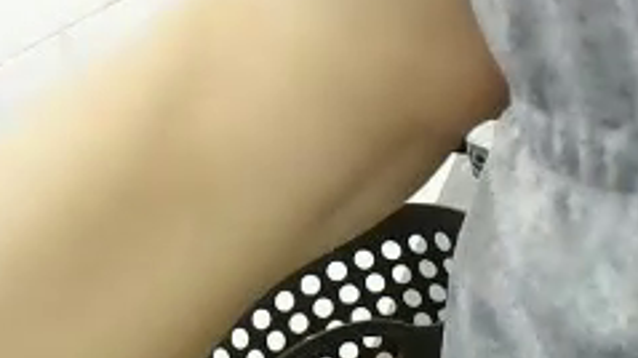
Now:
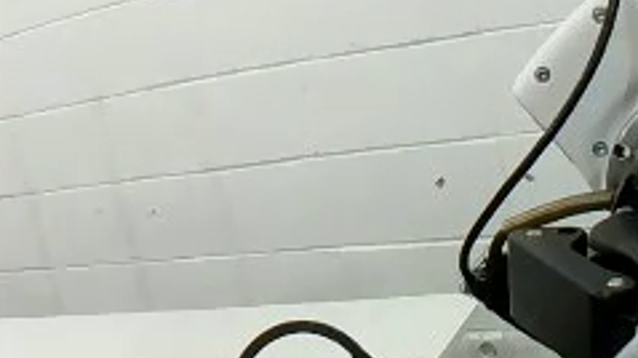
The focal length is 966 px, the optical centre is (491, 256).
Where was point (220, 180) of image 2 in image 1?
hidden
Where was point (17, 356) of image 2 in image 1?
hidden
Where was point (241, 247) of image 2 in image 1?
hidden
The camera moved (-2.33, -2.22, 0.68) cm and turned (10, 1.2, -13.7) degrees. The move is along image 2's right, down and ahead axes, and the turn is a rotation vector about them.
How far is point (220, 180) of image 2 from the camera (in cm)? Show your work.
Same point in image 1: hidden, so can't triangulate
Depth ≈ 193.0 cm
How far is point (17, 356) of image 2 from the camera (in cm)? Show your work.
Same point in image 1: hidden, so can't triangulate
Depth ≈ 146.0 cm
